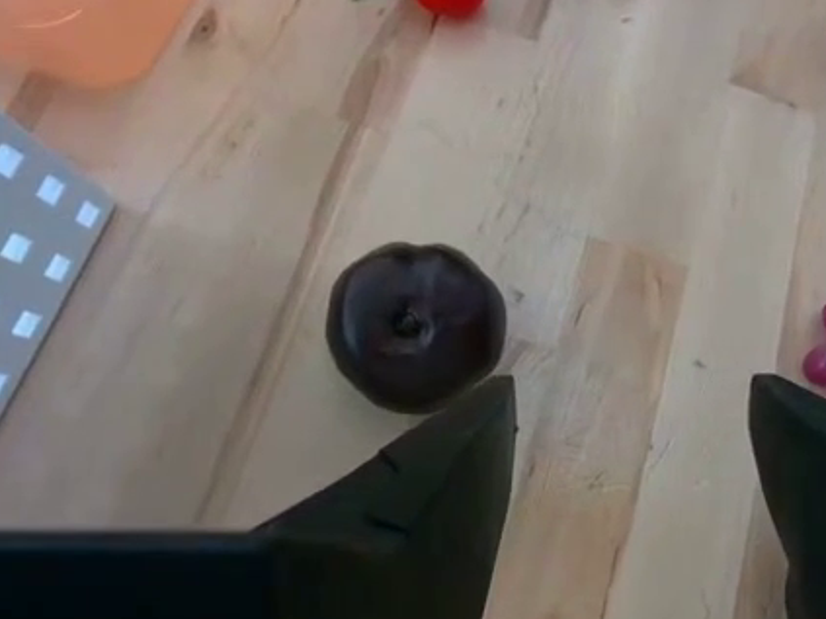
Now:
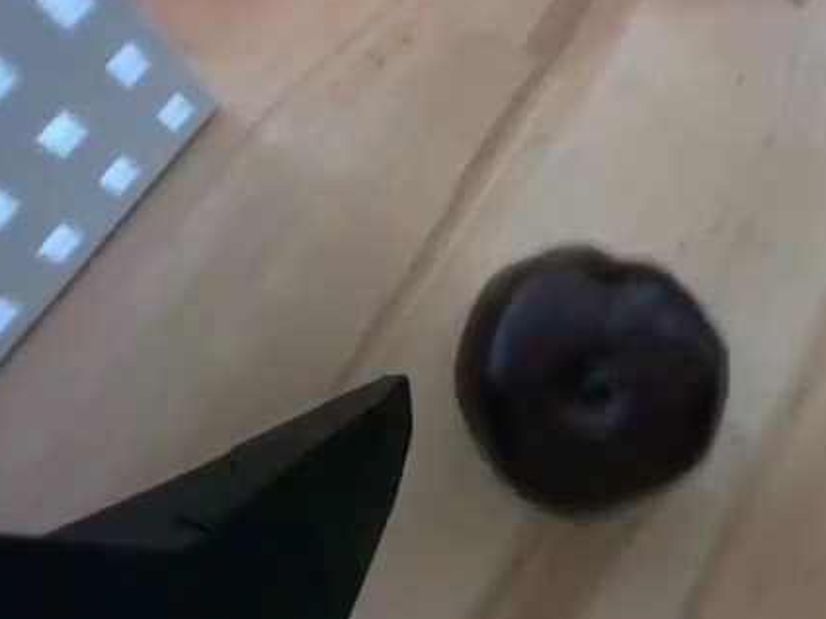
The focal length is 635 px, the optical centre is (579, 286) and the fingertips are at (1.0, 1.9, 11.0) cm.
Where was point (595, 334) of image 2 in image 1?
[404, 294]
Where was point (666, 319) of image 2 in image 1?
[449, 273]
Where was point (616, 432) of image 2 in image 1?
[428, 350]
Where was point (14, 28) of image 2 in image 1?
out of view
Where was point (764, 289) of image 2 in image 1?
[543, 247]
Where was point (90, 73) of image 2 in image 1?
[27, 202]
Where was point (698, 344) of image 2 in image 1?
[472, 283]
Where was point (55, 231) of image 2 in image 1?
[22, 316]
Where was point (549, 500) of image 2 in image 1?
[403, 405]
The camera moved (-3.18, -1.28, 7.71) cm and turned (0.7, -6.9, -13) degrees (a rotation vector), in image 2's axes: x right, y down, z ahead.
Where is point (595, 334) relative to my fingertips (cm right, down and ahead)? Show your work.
Same point in image 1: (404, 294)
Lens distortion: small
With the camera's turn undone = (404, 294) rotated by (-0.7, 6.9, 13) degrees = (485, 271)
Parallax in x = 485 − 595 = -110 px
Pixels from centre = 485 − 579 = -94 px
Depth = (focal length × move right − pixels from centre × move ahead) / parallax = (635 × (-3.18) − (-94) × 7.71) / (-110) = (-2019.3 − (-724.74)) / (-110) = -1294.56 / (-110) = 11.8 cm
Right of the camera = (x − centre x) × depth / focal length = (595 − 579) × 11.8 / 635 = 0.3 cm
Down from the camera = (y − centre y) × depth / focal length = (334 − 286) × 11.8 / 635 = 0.9 cm
Offset = (right, down, depth) − fingertips = (0.3, 0.9, 11.8) − (1.0, 1.9, 11.0) = (-0.7, -1.0, 0.8) cm
Between the fingers? maybe
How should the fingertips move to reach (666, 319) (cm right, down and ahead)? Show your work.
Same point in image 1: (449, 273)
Lens distortion: small
With the camera's turn undone = (449, 273) rotated by (-0.7, 6.9, 13) degrees = (532, 261)
Parallax in x = 532 − 666 = -134 px
Pixels from centre = 532 − 579 = -47 px
Depth = (focal length × move right − pixels from centre × move ahead) / parallax = (635 × (-3.18) − (-47) × 7.71) / (-134) = (-2019.3 − (-362.37)) / (-134) = -1656.93 / (-134) = 12.4 cm
Right of the camera = (x − centre x) × depth / focal length = (666 − 579) × 12.4 / 635 = 1.7 cm
Down from the camera = (y − centre y) × depth / focal length = (319 − 286) × 12.4 / 635 = 0.6 cm
Offset = (right, down, depth) − fingertips = (1.7, 0.6, 12.4) − (1.0, 1.9, 11.0) = (0.7, -1.3, 1.4) cm
Between the fingers? no
